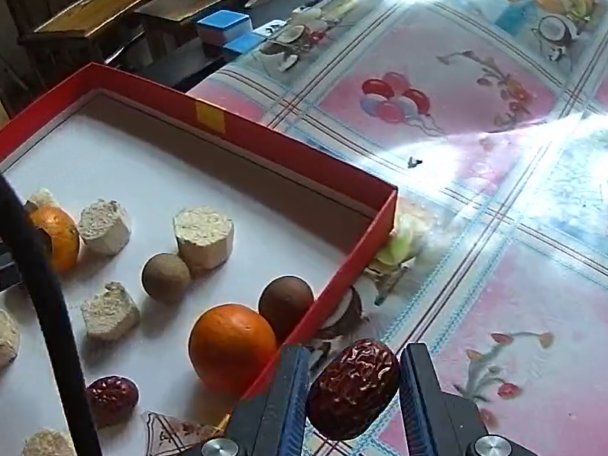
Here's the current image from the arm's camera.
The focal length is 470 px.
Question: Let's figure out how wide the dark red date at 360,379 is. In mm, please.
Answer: about 18 millimetres

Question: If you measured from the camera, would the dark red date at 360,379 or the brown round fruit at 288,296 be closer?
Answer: the dark red date

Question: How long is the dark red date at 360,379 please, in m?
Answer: about 0.028 metres

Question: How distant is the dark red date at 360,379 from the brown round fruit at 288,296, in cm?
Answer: about 7.8 centimetres

